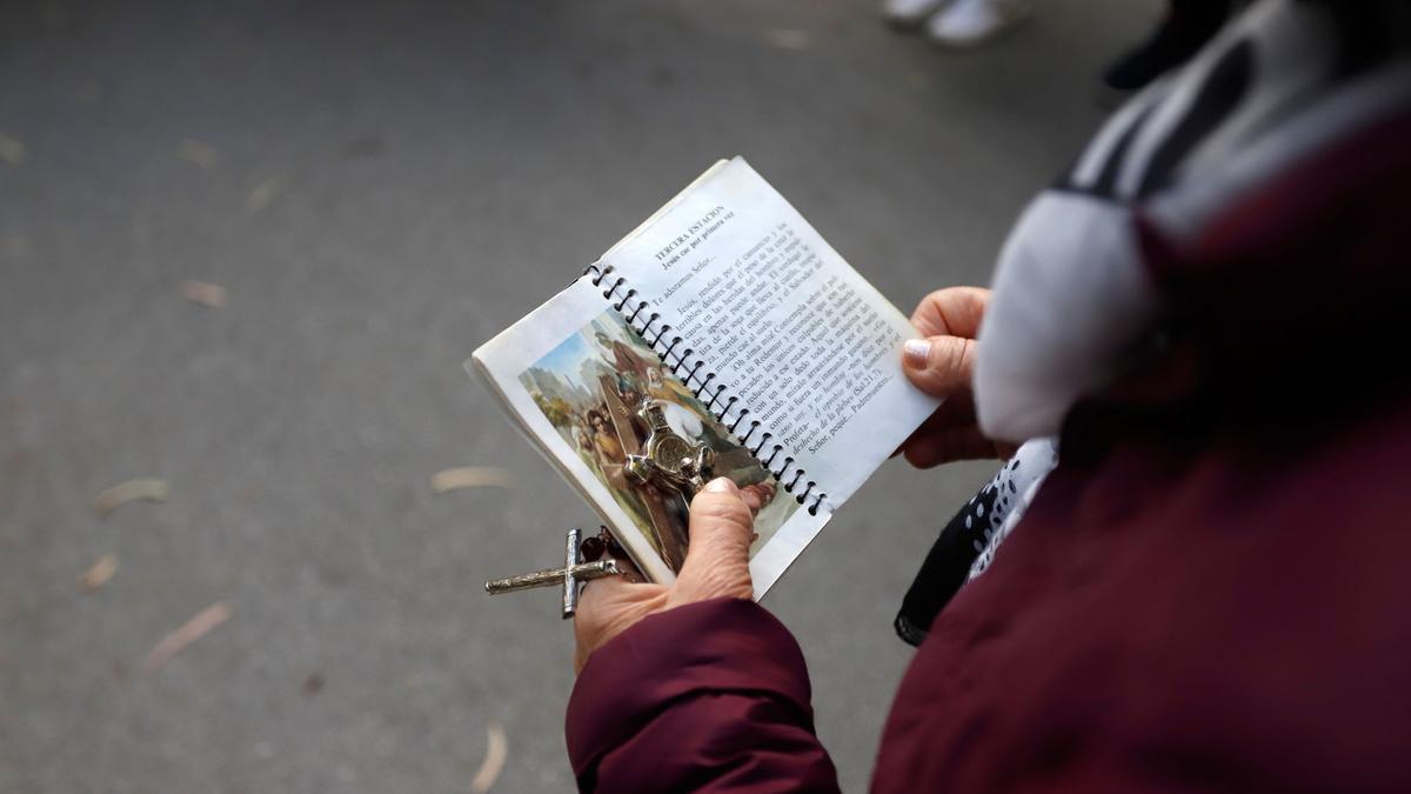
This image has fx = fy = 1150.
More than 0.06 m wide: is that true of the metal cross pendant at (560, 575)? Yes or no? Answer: no
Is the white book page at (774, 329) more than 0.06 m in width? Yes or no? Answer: yes
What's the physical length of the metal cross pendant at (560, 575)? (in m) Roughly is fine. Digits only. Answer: 0.05
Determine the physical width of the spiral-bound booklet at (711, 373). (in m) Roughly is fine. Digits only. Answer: 0.18
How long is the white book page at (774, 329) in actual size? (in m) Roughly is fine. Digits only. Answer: 0.15
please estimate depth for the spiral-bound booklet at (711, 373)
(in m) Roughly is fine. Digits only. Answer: 0.49
